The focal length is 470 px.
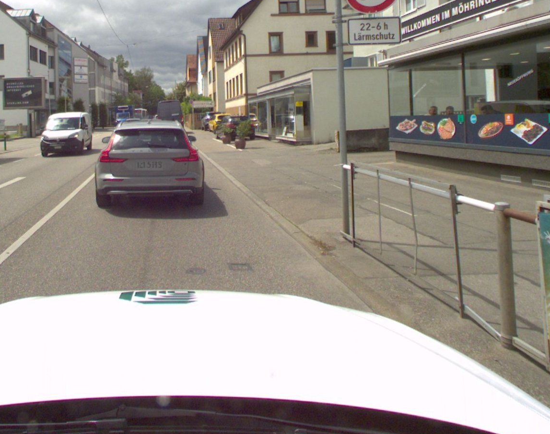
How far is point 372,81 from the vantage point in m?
20.2

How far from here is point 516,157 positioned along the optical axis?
9741 millimetres

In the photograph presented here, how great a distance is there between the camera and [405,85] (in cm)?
2053

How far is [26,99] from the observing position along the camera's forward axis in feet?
118

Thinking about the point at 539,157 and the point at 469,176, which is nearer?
the point at 539,157

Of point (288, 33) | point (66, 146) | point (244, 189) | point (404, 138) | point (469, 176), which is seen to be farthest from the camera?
point (288, 33)

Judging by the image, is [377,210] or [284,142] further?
[284,142]

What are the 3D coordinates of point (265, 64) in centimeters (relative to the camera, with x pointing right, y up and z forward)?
(-72, 1096, 3402)

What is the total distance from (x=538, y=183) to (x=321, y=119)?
36.7ft

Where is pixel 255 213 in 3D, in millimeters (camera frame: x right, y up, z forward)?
(-362, 53, 7616)

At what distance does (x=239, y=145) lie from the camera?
20.3 meters

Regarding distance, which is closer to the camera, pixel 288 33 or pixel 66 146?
pixel 66 146

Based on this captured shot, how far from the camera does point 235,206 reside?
8079mm

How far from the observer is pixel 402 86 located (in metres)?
20.4

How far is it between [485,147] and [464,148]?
61 centimetres

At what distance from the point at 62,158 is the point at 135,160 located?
11446 millimetres

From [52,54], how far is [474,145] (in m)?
52.6

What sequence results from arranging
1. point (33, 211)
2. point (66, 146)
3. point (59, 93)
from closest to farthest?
1. point (33, 211)
2. point (66, 146)
3. point (59, 93)

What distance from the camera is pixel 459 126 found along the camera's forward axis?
36.5ft

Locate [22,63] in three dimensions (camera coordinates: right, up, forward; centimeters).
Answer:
(-2538, 1478, 4096)

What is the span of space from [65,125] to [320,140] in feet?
37.4

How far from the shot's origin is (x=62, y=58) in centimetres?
5063

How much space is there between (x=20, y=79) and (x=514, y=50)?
37206 mm
